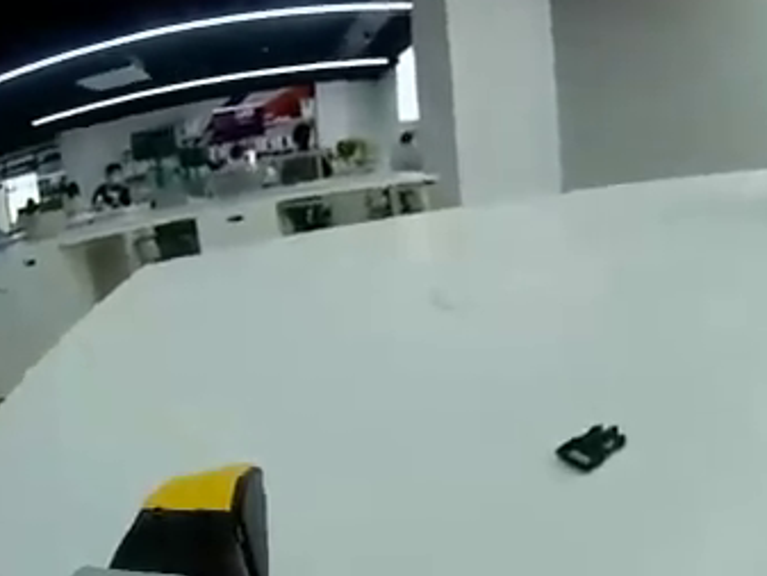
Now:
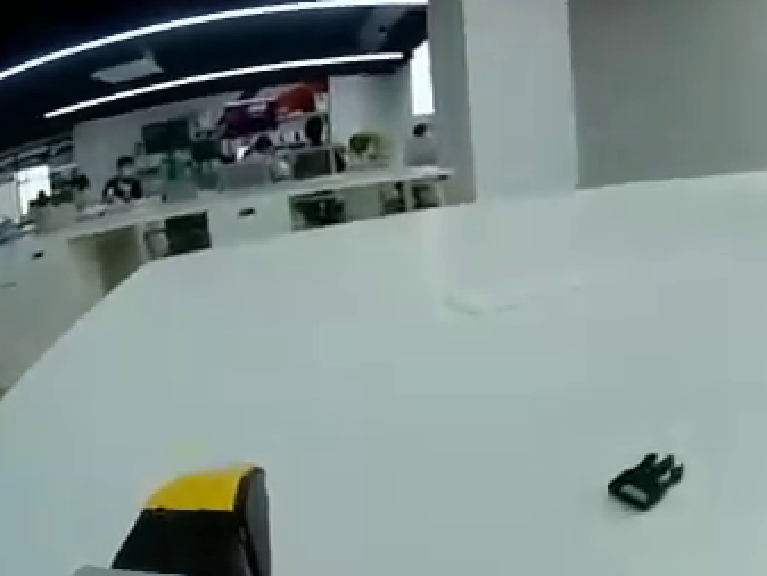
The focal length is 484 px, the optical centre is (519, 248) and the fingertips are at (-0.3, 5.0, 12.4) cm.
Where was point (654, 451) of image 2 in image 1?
[600, 423]
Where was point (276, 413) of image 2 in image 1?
[266, 410]
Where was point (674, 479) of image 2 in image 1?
[618, 446]
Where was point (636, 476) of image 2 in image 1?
[582, 444]
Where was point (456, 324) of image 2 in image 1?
[436, 317]
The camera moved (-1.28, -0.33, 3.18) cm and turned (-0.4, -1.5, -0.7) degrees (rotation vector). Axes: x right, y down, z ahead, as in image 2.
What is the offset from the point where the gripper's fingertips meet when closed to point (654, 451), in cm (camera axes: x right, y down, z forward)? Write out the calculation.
In image 1: (600, 423)
Lens distortion: too large to triangulate
Depth by eye ≈ 19.9 cm
Right of the camera ≈ 6.1 cm
Down from the camera ≈ 9.1 cm
Offset = (right, down, depth) − fingertips = (6.1, 9.1, 19.9) − (-0.3, 5.0, 12.4) = (6.4, 4.1, 7.5) cm
Between the fingers? no
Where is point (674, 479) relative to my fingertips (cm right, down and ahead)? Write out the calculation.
In image 1: (618, 446)
Lens distortion: too large to triangulate
Depth by eye ≈ 17.6 cm
Right of the camera ≈ 6.4 cm
Down from the camera ≈ 9.5 cm
Offset = (right, down, depth) − fingertips = (6.4, 9.5, 17.6) − (-0.3, 5.0, 12.4) = (6.7, 4.5, 5.2) cm
Between the fingers? no
